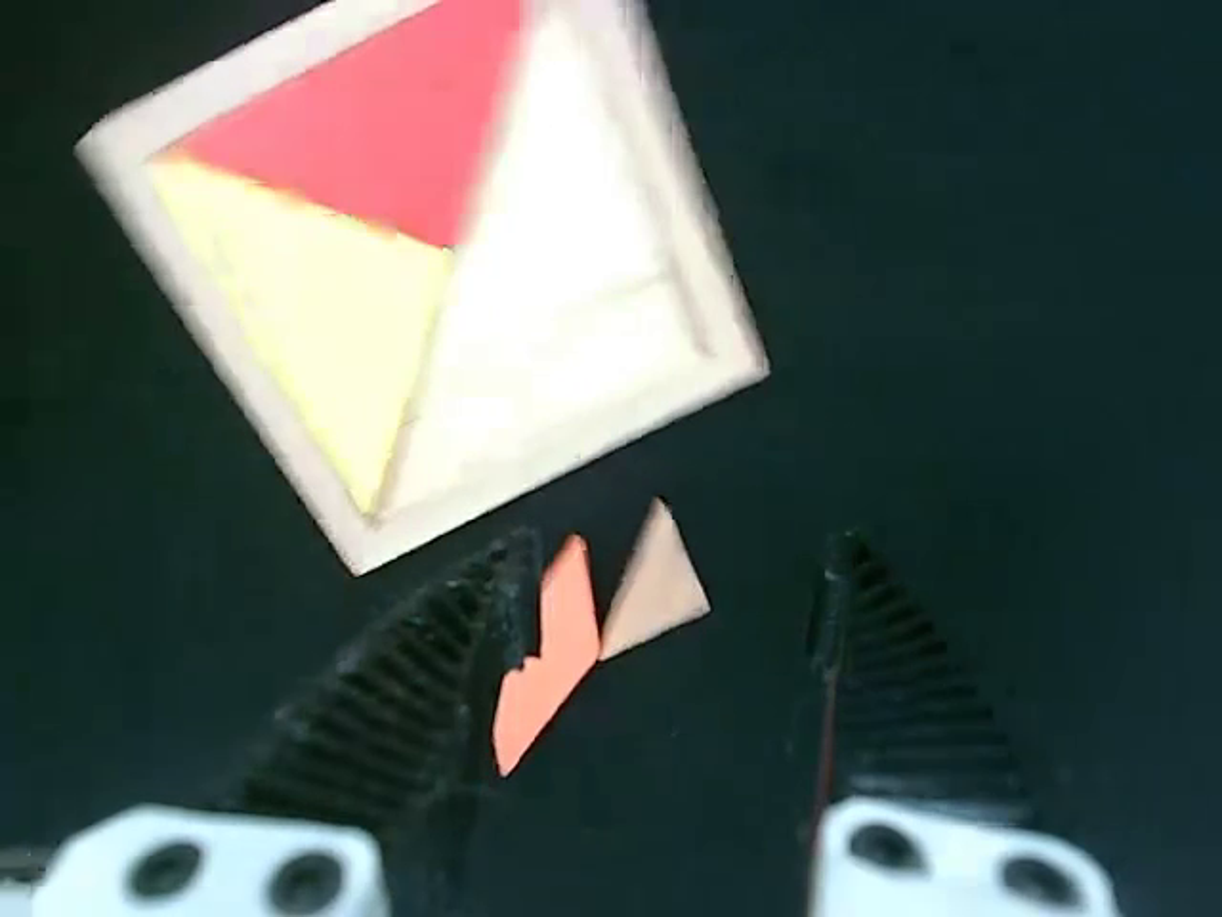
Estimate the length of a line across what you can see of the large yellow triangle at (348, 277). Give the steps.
Actual size ~ 4.7 cm
Edge pixels: (251, 343), (408, 238)
Size in the image = sqrt((408 - 251)**2 + (343 - 238)**2) = 189 px
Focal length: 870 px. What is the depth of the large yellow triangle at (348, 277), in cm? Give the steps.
Distance = focal length * actual size / size in the image = 870 * 4.7 / 189 = 21.6 cm
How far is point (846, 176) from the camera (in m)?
0.226
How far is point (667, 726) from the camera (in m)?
0.265
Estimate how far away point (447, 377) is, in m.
0.224
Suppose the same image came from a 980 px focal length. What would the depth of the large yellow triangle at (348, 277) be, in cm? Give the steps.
Distance = focal length * actual size / size in the image = 980 * 4.7 / 189 = 24.4 cm
